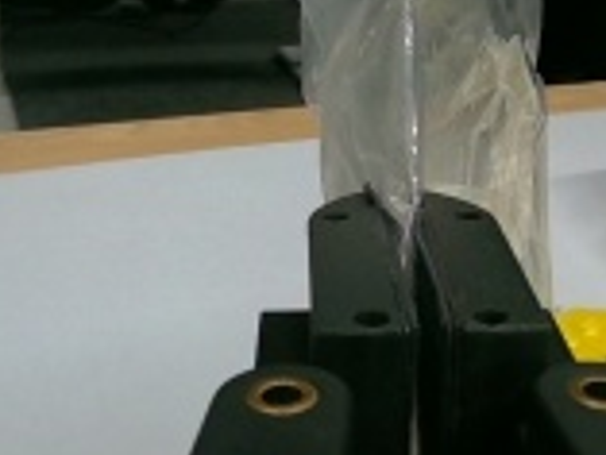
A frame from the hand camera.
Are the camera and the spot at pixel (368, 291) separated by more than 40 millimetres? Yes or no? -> Yes.
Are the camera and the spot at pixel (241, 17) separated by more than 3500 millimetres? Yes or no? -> No.
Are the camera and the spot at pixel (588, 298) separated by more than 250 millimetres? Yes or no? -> Yes.
